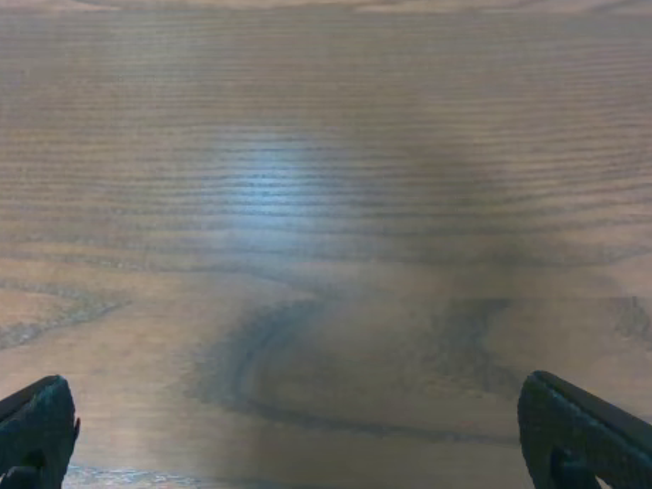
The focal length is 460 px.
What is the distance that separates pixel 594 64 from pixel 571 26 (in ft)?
0.103

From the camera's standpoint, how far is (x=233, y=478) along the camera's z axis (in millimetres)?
159

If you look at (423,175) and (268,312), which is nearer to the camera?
(268,312)

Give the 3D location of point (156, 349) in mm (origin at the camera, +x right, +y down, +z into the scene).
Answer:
(-67, 41, 175)

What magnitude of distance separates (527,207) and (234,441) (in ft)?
0.538

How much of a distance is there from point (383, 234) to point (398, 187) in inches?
1.04

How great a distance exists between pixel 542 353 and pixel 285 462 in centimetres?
10.9

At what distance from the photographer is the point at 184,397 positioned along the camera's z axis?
169 millimetres

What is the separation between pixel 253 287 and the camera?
191 mm

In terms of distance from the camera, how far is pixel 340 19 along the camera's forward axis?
26.7cm

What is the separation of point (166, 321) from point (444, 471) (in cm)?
11.8

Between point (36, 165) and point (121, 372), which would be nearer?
point (121, 372)

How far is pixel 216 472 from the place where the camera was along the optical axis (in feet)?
0.521

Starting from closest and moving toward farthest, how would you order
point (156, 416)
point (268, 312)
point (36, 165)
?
point (156, 416) → point (268, 312) → point (36, 165)

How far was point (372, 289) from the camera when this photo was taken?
0.195 meters

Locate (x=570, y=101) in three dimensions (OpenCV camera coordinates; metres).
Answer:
(0.129, -0.076, 0.253)

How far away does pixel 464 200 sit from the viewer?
0.219m

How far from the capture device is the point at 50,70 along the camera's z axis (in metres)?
0.233

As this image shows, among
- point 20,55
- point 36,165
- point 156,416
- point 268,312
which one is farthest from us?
point 20,55

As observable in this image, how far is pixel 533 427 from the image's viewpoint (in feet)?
0.303

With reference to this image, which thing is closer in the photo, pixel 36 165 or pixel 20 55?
pixel 36 165

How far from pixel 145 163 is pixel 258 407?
12.4 cm

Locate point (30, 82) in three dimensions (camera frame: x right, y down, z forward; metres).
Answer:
(-0.155, -0.085, 0.228)
